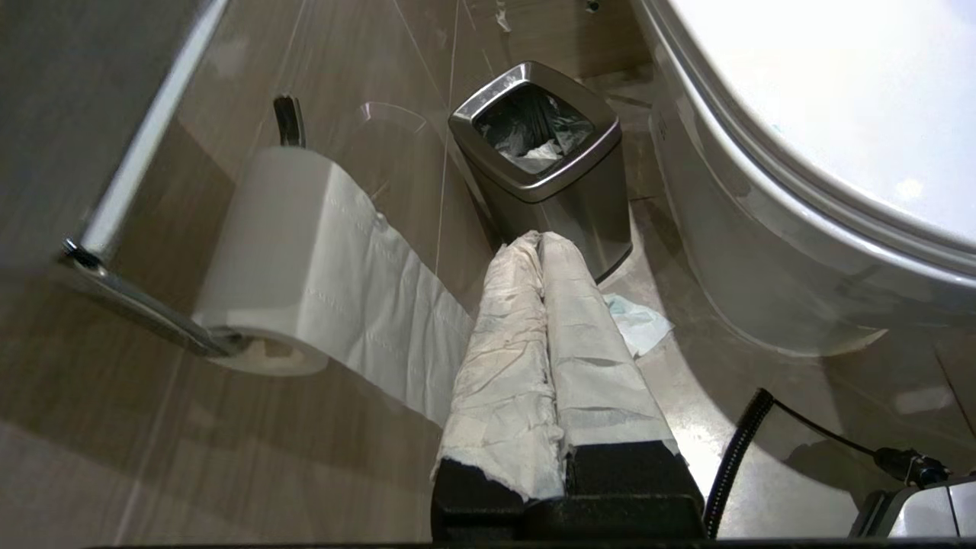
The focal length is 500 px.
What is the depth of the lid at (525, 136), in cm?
72.0
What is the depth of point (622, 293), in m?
0.82
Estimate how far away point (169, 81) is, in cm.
14.5
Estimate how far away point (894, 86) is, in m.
0.35
